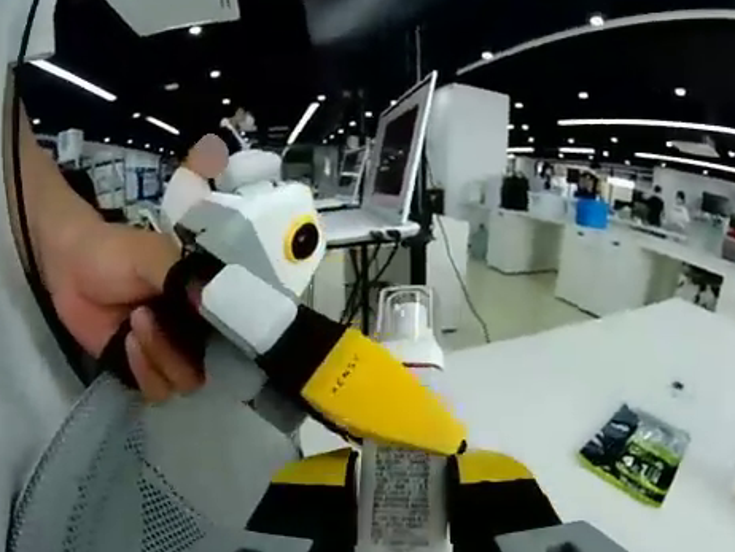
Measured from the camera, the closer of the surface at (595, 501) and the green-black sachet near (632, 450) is the surface at (595, 501).
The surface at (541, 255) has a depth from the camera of 3.5 m.
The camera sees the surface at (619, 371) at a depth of 0.4 m.
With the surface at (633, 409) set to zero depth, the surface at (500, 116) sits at 4.0 m.
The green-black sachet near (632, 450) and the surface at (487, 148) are 4.8 m apart.
